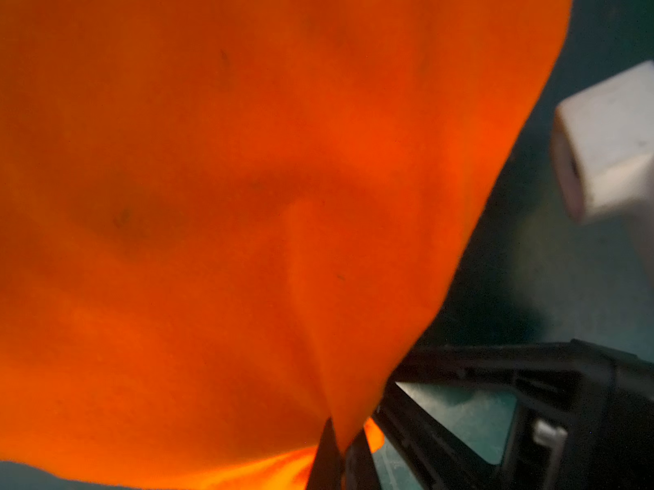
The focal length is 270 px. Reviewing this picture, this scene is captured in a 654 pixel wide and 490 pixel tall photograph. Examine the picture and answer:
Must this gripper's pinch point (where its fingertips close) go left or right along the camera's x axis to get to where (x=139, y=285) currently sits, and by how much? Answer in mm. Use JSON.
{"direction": "left", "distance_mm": 67}

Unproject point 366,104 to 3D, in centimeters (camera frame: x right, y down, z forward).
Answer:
(1.3, -4.2, 8.7)

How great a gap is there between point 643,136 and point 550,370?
0.058 meters

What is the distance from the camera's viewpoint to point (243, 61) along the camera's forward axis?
90 mm

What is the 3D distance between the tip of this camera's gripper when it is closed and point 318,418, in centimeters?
0.9

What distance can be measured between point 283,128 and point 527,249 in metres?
0.113

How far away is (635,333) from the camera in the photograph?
0.394 ft

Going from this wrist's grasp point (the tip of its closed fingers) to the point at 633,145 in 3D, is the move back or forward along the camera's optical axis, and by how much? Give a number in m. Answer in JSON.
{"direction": "back", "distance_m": 0.033}

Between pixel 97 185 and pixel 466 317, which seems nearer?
pixel 97 185

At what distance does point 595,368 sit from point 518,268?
0.204 ft

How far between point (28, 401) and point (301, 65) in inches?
5.17

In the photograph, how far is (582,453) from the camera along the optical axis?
0.060 meters

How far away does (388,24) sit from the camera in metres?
0.083

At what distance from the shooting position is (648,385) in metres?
0.059

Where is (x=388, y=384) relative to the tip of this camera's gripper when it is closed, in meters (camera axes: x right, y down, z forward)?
(0.018, -0.004, 0.007)

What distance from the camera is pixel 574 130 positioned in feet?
0.221

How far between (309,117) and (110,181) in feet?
0.227

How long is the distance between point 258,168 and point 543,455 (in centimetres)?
11.1

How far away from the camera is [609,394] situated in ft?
0.196

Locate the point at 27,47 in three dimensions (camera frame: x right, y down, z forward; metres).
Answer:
(-0.092, -0.057, 0.092)

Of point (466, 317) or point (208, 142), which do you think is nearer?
point (208, 142)

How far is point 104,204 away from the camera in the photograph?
9.6 cm

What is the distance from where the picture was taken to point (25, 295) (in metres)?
0.093

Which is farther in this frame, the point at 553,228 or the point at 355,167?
the point at 553,228

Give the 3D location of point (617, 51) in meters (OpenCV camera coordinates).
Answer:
(0.113, -0.071, 0.101)
